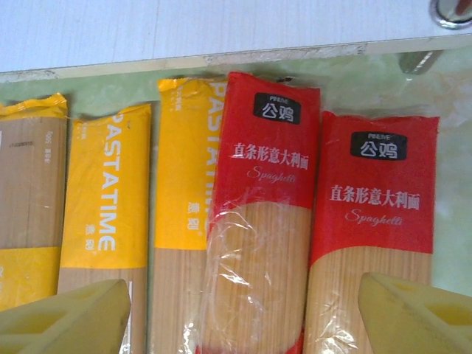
Q1. how much sideways and how much vertical for the gripper to target the inner red pack located at 254,293
No need to be exact.
A1. Right by 0 in / down by 3 in.

Q2. With respect to the gripper, is the yellow pack located at 192,102 located on the left or on the right?
A2. Left.

Q3. For the hand to aim right at the yellow pack located at 192,102, up or down according to its camera?
A3. Up.

Q4. What's the remaining forward stroke to the yellow pack located at 192,102? No need to be exact.
A4. 7 in.

Q5. Quick check: fingertips to the inner red pack located at 254,293, along the approach axis, how far? No need to be exact.
A5. 3 in.

